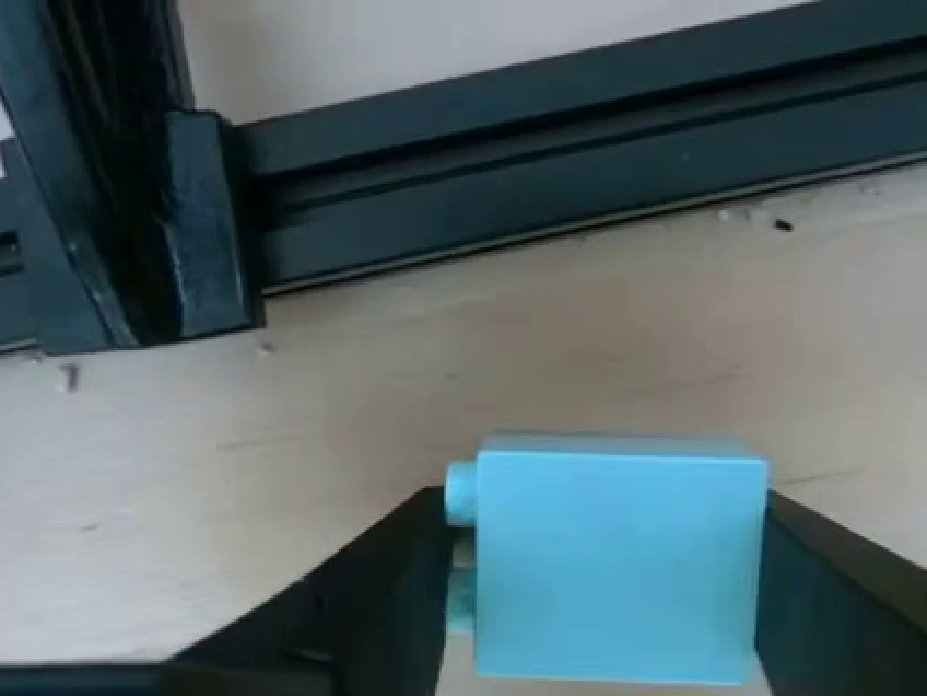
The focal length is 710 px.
Query: The light blue brick at (615, 517) stays where it is. Does the black frame rail at (160, 215) need to be moved left or right to reach it?
Result: Right
Query: With respect to the image's vertical axis, is the light blue brick at (615, 517) displaced down or up from the black frame rail at (160, 215)?
Result: Down
Query: is the light blue brick at (615, 517) more than 2 centimeters across
Result: Yep
